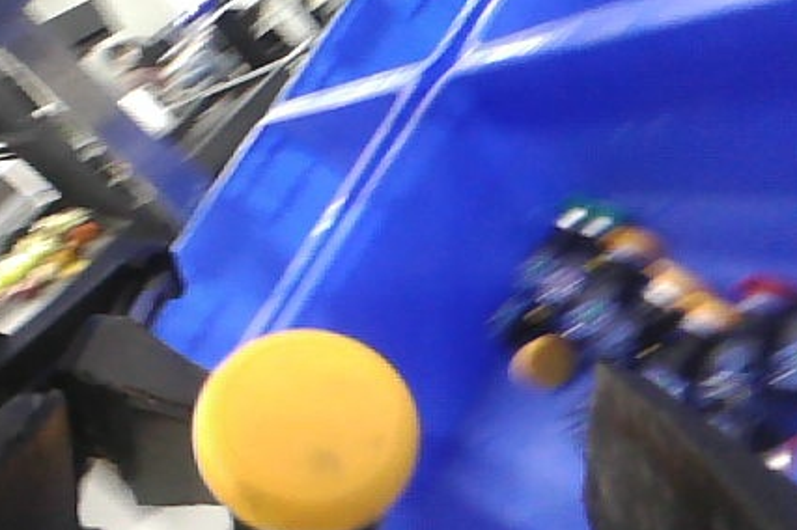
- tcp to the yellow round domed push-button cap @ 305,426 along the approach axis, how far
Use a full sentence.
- To be level with the yellow round domed push-button cap @ 305,426, the gripper must still advance 33 millimetres.
